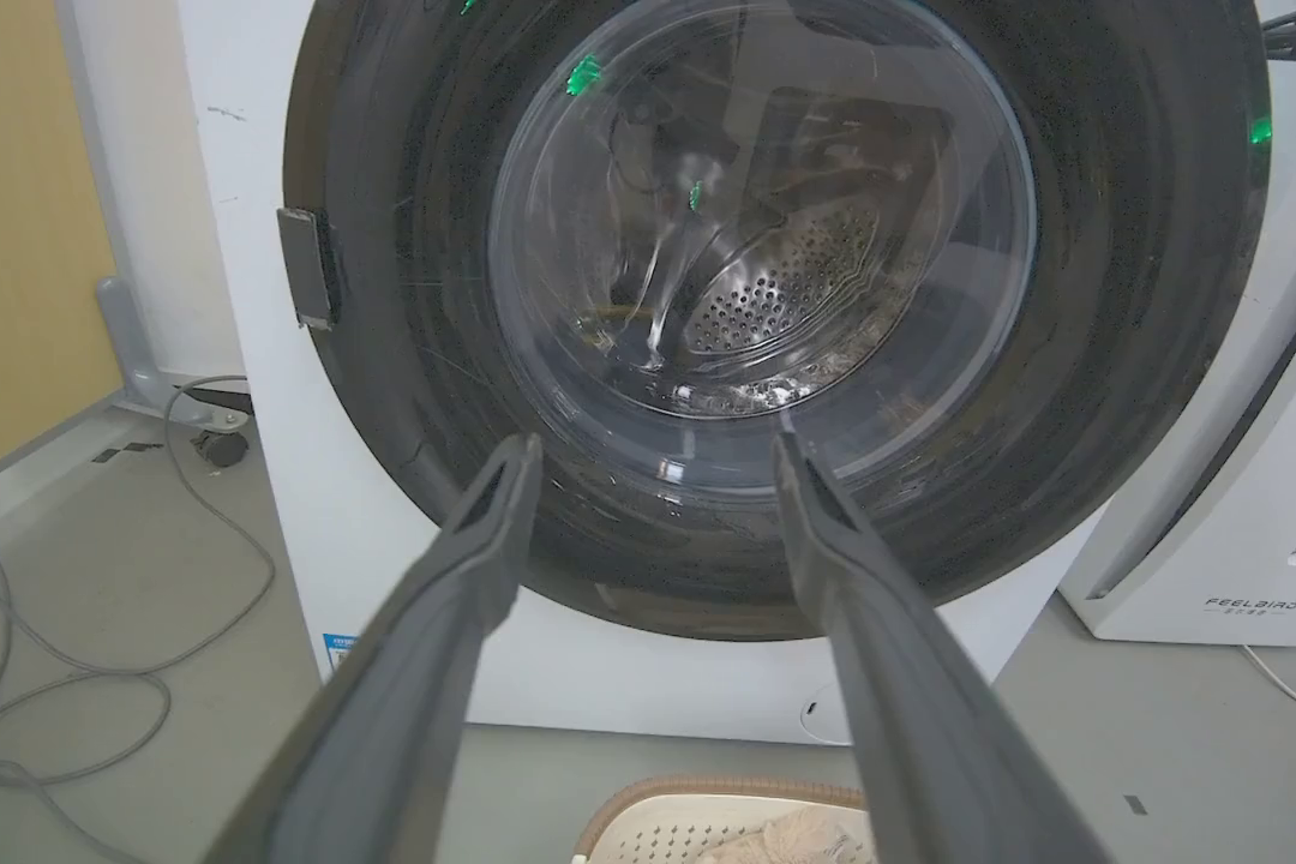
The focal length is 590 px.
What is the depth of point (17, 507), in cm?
74.7
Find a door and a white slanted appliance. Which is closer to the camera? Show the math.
Door: at (1117, 301), depth: about 30.2 cm
White slanted appliance: at (1285, 455), depth: about 58.7 cm
Depths: 30.2 < 58.7
Closer: door
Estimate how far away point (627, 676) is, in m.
0.52
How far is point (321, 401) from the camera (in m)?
0.38
